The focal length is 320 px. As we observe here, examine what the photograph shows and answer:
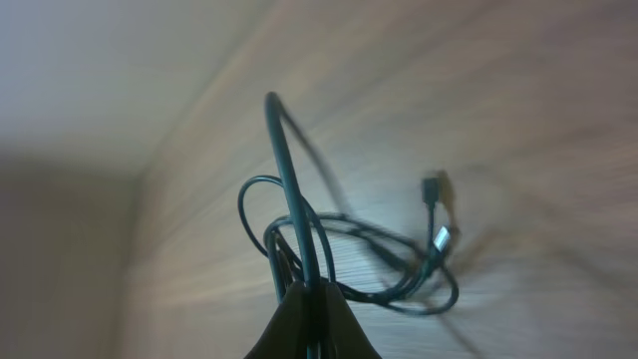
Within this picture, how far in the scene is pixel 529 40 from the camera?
18.5cm

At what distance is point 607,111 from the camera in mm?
153

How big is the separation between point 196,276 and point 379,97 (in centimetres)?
37.3

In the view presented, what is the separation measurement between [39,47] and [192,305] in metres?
0.462

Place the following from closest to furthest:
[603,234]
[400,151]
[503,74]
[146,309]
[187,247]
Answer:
1. [603,234]
2. [503,74]
3. [400,151]
4. [187,247]
5. [146,309]

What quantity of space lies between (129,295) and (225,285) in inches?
18.62

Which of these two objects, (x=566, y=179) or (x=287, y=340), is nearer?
(x=287, y=340)

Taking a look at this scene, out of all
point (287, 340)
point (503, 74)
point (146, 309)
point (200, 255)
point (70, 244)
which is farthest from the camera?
point (70, 244)

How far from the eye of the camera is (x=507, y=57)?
0.192 metres

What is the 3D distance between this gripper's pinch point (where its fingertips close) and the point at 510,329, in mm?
132

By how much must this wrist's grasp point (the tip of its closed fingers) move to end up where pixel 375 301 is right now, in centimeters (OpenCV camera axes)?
(4.3, 5.4, 13.8)

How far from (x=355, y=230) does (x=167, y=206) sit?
49.5 centimetres

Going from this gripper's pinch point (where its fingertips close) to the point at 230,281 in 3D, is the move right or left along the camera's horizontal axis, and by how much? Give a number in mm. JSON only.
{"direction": "left", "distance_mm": 104}

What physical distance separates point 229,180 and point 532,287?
1.209ft

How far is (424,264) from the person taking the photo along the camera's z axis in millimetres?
210

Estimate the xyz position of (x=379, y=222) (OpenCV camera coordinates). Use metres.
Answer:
(0.048, 0.033, 0.243)

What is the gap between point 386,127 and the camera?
0.833 feet

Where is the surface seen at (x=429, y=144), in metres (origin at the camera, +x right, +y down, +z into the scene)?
(0.078, -0.024, 0.222)

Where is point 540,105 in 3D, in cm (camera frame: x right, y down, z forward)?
(12.3, -4.0, 17.4)

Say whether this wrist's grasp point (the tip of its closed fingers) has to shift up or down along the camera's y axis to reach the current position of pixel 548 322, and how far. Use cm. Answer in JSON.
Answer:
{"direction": "down", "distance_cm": 3.5}

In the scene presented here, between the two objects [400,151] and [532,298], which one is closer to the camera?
[532,298]

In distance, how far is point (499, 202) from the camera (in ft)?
0.595

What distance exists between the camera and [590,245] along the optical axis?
149 mm

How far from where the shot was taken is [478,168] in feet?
0.636

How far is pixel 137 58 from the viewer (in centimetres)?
53.7

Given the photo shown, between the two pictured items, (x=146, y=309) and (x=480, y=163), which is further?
(x=146, y=309)

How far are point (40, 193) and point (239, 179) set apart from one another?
0.708m
